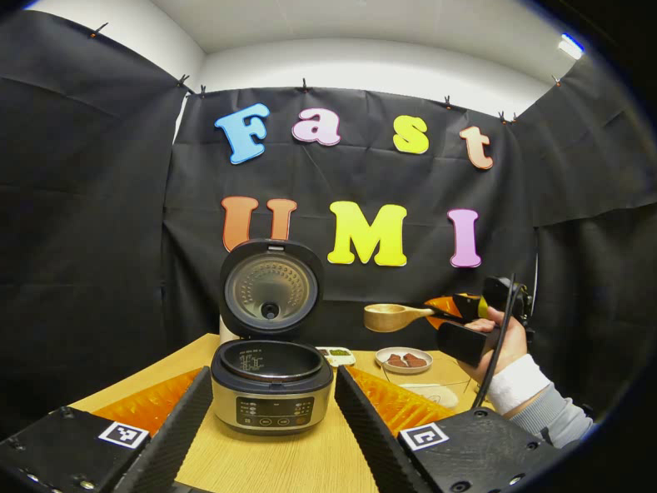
Determine the additional camera distance of pixel [476, 286] over the wooden spoon at [399, 315]. (Unit: centimetres)

66.9 cm.

what depth is pixel [119, 117] at
(Unit: centimetres)

67.0 cm.

What is the distance between the camera and the rice cooker at [271, 385]? (Unit: centimetres)

35.1 cm.

Is it pixel [316, 87] or pixel [119, 219] that's farther from the camera?

Pixel [316, 87].

Estimate the camera's range to pixel [318, 389]. (Unit: centimetres)

36.7 cm.

How far back from the lens is pixel [351, 324]? (Unit: centimetres)

107.5 cm.

How far back from the lens is pixel [154, 379]? (Unit: centimetres)

45.0 cm.

